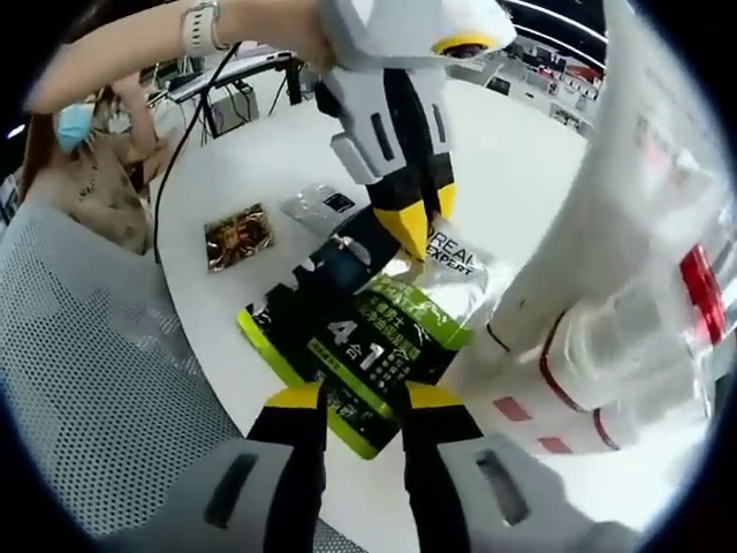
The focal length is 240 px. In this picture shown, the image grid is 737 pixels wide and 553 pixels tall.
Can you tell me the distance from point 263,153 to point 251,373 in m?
0.28

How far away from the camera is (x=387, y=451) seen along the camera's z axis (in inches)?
4.01

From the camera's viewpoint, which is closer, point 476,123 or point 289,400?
point 289,400

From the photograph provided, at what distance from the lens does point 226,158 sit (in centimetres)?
28.0

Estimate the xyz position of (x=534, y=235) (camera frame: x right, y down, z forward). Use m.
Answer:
(0.162, -0.040, 0.189)

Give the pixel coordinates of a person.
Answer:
[92, 151]

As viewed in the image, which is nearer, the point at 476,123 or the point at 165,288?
the point at 165,288

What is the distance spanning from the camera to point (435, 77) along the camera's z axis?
0.381 ft

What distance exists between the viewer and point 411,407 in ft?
0.27

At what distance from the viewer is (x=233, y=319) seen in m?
0.14

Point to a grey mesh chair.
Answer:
[103, 380]

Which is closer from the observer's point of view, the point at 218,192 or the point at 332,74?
the point at 332,74

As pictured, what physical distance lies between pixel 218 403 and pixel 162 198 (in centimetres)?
29.4

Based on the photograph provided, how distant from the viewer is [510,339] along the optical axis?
8.2cm

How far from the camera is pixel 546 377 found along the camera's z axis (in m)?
0.05

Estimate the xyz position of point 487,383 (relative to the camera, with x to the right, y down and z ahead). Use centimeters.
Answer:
(4.9, 4.2, 8.2)

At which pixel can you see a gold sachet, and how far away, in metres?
[235,237], 0.186 metres

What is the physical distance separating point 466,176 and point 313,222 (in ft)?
0.58

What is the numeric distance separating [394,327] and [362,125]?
0.369 feet

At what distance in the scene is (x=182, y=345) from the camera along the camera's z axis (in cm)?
13.5

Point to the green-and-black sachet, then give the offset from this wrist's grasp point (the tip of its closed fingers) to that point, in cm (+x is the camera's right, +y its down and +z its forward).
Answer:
(369, 334), offset (-0.9, -2.2, 1.0)

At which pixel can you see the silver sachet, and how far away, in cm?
[455, 265], 16.5 cm
